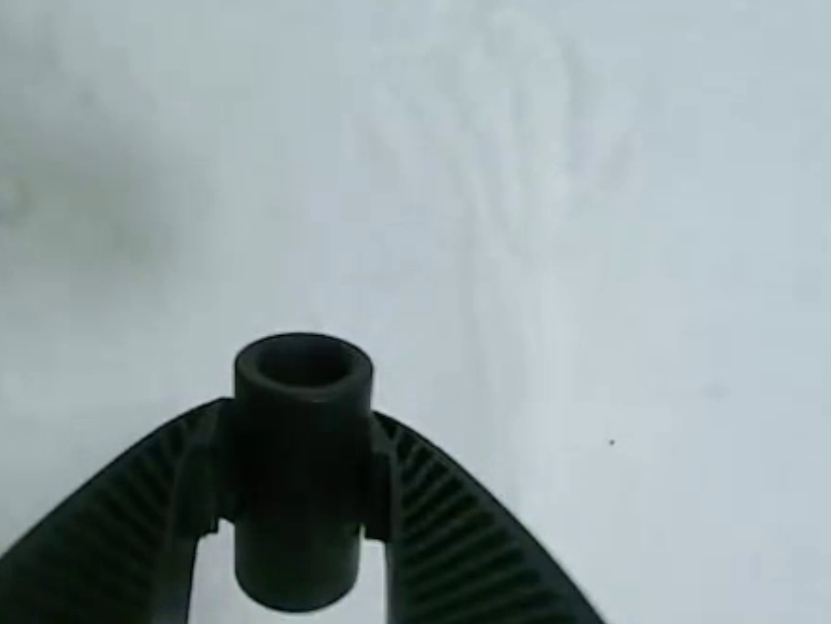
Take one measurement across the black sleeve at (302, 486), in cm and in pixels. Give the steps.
Real size ≈ 4.3 cm
Endpoints: (302, 333), (302, 611)
Apparent size = 611 - 333 = 278 px
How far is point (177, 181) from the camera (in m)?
0.185
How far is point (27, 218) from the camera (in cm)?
18.8
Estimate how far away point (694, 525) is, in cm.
20.2
